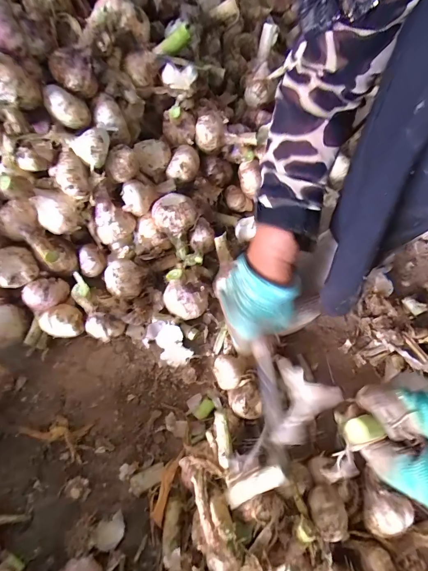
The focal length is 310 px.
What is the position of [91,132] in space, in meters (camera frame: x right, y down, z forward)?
(-0.144, -0.179, 0.368)

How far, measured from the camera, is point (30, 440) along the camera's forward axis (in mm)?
386

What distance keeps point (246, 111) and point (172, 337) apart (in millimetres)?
387

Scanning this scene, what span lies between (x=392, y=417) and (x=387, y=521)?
20.9cm

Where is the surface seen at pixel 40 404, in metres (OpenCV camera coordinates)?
(-0.222, 0.152, 0.403)

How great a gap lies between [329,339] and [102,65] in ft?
1.572

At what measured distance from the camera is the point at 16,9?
1.163ft

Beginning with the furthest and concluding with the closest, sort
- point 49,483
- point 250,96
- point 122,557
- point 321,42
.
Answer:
point 250,96
point 49,483
point 122,557
point 321,42

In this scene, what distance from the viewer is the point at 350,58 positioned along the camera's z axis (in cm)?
24.1

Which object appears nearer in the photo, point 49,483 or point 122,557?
point 122,557

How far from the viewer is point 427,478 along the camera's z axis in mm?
181

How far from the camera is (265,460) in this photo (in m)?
0.295

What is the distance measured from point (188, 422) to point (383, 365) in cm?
27.5

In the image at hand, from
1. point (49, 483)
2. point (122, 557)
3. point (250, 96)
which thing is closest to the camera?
point (122, 557)

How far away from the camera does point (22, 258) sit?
0.403 m

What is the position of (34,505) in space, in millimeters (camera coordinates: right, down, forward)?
(-208, 255, 364)

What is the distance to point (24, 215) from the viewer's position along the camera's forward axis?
398mm

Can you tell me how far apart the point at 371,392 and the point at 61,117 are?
429 millimetres

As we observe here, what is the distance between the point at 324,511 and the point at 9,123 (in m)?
0.527

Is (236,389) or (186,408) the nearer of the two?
(236,389)

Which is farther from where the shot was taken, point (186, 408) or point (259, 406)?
point (186, 408)

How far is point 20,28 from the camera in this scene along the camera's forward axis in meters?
0.357

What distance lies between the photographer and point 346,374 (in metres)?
0.431
